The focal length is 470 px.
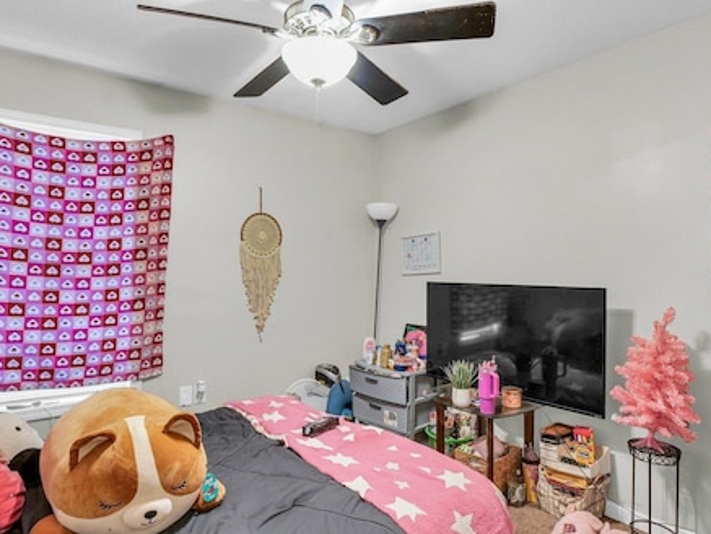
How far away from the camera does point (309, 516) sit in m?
1.45

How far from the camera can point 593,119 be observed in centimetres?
270

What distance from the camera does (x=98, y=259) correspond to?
2895 millimetres

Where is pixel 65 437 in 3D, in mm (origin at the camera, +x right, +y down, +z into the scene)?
(-871, 512, 1423)

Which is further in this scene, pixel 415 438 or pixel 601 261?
pixel 415 438

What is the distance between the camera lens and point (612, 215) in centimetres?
262

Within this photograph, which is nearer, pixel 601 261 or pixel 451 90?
pixel 601 261

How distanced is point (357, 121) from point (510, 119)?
1283mm

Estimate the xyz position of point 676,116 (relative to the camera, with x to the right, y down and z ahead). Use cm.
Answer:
(162, -76, 238)

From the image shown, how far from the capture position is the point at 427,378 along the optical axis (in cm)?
341

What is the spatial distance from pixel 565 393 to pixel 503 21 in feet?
6.37

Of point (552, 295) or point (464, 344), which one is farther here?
point (464, 344)

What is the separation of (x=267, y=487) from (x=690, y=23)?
9.40ft

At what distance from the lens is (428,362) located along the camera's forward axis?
3335mm

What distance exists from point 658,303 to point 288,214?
254 centimetres

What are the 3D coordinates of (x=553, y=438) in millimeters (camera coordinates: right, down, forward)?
(1092, 944, 2594)

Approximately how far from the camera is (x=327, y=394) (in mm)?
3714

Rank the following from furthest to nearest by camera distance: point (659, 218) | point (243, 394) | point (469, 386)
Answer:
1. point (243, 394)
2. point (469, 386)
3. point (659, 218)

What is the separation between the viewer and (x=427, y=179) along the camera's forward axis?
148 inches

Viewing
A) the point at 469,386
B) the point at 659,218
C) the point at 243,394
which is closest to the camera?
the point at 659,218

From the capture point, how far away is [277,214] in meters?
3.67

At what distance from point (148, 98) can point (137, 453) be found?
2.54 meters

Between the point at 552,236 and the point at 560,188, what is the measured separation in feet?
0.98
